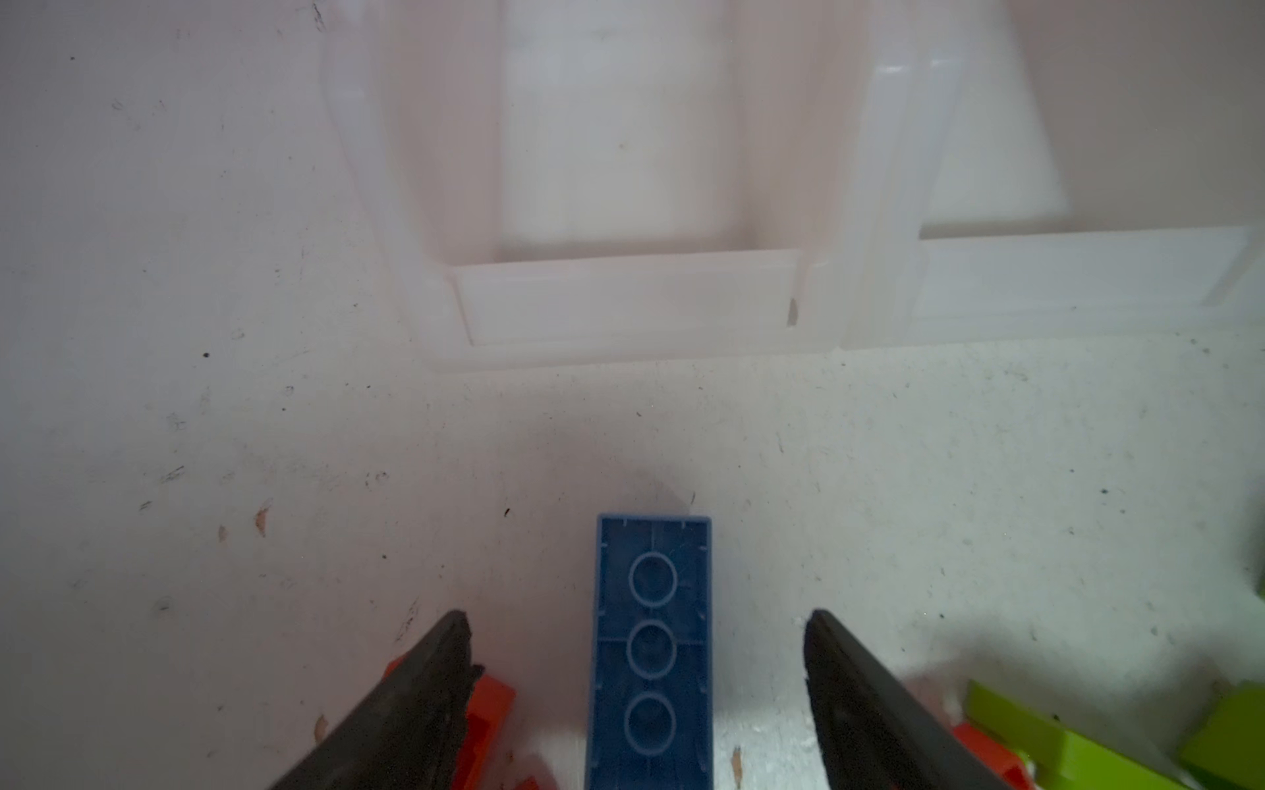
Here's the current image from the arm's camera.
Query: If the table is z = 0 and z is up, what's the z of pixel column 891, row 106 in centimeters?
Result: 7.2 cm.
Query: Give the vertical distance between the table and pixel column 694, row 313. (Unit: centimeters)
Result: 3.5 cm.
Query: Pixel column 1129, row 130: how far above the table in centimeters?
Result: 3.1 cm.
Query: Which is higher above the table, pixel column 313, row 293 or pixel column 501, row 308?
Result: Pixel column 501, row 308.
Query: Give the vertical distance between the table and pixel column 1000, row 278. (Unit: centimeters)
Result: 4.0 cm.
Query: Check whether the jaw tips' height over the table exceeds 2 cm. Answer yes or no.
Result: Yes.
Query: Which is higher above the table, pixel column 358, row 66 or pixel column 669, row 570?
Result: Pixel column 358, row 66.
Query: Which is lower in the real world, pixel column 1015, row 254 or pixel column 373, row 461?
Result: Pixel column 373, row 461.
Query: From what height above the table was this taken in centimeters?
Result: 15.0 cm.
